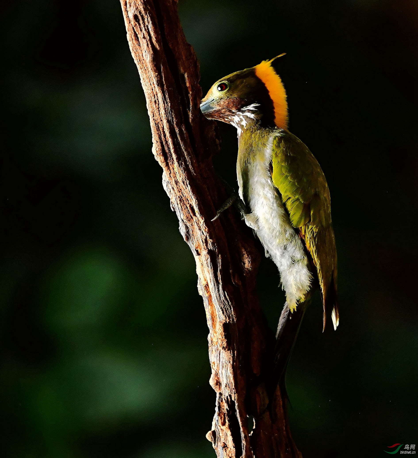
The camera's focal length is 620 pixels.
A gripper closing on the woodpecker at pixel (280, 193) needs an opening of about 3.7 in.
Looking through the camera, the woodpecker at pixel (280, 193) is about 20.4 in away.
